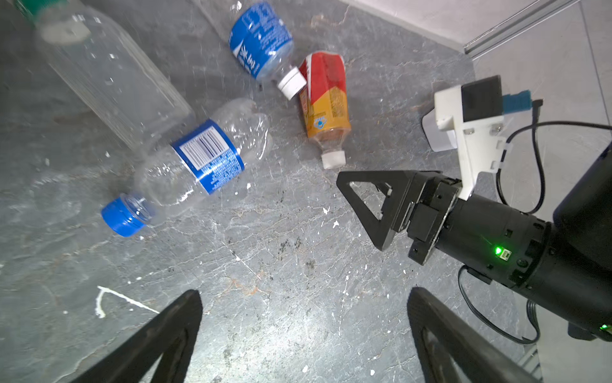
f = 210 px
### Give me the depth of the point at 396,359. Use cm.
32.8 centimetres

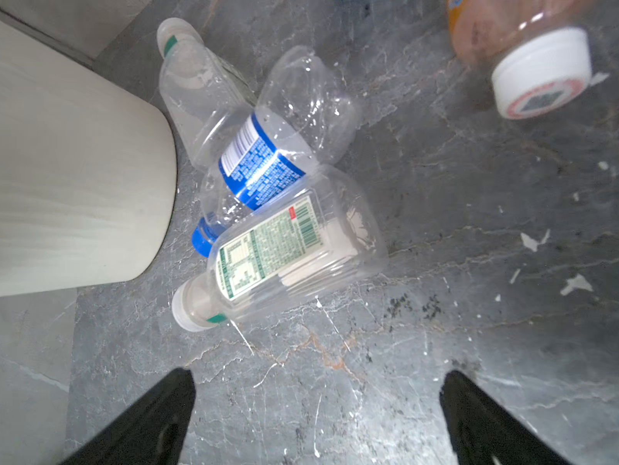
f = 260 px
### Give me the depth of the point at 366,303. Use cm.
16.8 centimetres

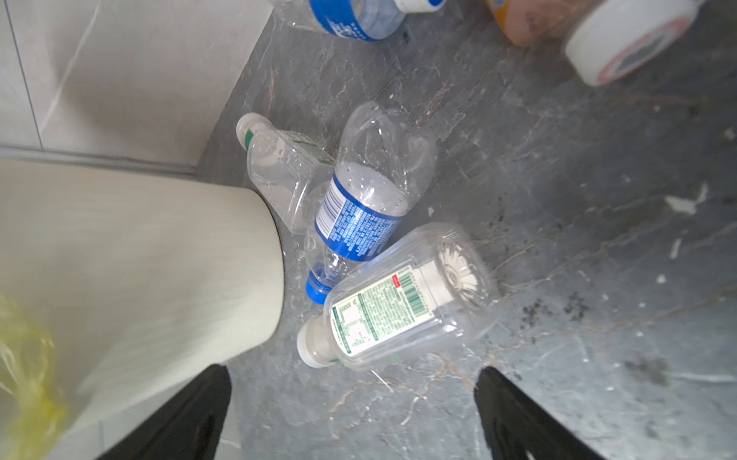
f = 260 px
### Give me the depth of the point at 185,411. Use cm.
7.1 centimetres

